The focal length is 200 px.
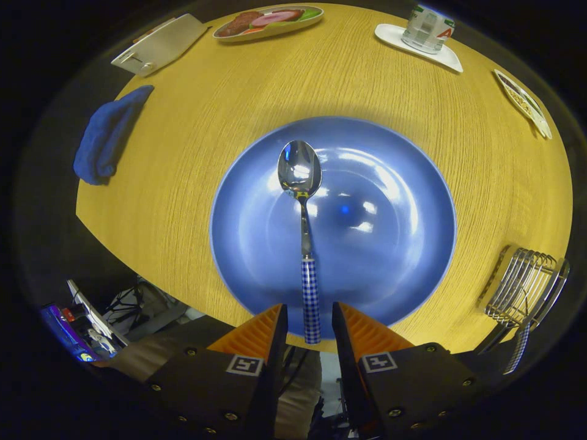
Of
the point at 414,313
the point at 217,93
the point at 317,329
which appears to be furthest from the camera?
the point at 217,93

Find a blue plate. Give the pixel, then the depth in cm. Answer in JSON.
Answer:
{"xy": [391, 244], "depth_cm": 15.5}

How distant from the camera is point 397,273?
5.96 inches

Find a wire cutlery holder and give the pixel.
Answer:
(522,284)

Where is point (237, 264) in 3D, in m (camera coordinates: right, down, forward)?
(-0.048, 0.043, 0.161)

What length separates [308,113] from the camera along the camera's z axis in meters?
0.16

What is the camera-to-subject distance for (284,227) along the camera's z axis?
0.548 ft

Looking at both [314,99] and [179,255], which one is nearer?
[314,99]

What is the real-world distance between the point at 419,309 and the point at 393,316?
49mm

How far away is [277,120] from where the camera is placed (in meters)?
0.17

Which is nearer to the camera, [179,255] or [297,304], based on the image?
[297,304]

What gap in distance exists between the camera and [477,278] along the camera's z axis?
0.14 meters

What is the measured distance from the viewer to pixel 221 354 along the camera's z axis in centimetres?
6.6

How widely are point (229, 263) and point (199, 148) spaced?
5.47 inches

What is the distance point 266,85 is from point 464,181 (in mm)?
236

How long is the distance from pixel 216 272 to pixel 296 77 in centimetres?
25.0

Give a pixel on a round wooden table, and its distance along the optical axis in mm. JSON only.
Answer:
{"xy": [189, 153], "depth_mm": 186}

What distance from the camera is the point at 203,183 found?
184 mm

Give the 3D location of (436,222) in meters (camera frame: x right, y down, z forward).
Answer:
(0.119, 0.001, 0.137)

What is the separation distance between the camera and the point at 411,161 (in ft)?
0.45
